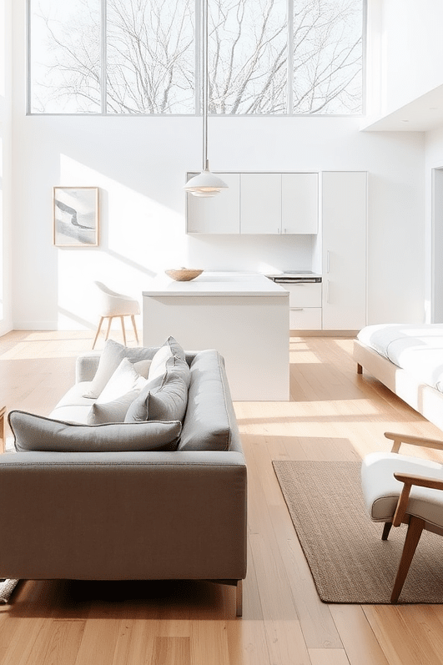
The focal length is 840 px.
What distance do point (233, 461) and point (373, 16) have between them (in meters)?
8.67

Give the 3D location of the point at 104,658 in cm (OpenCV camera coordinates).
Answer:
(-37, 103, 277)

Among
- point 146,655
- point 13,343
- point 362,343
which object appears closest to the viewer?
point 146,655

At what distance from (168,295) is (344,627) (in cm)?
370

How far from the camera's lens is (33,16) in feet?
33.0

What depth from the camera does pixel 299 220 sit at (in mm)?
10293

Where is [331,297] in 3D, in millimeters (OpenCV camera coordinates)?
(1359, -445, 10355)

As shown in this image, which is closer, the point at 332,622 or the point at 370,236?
the point at 332,622

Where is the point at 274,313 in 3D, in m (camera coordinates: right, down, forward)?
(0.40, -0.15, 6.44)

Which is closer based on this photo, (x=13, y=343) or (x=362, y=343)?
(x=362, y=343)

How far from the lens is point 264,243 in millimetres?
10577

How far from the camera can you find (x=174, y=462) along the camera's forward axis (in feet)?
9.71

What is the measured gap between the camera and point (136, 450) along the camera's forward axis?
10.1 ft

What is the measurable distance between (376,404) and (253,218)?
4244 mm

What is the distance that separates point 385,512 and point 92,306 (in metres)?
7.41

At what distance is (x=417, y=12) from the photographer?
836cm

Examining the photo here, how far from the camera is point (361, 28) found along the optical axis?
10.3m

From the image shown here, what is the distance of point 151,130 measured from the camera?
10142 mm

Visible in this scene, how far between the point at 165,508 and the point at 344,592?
82cm

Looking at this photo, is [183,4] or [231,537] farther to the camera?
[183,4]

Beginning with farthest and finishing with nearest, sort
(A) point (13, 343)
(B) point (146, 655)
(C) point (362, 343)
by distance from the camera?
(A) point (13, 343), (C) point (362, 343), (B) point (146, 655)

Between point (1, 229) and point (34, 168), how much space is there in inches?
36.7

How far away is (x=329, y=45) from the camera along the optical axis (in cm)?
1037
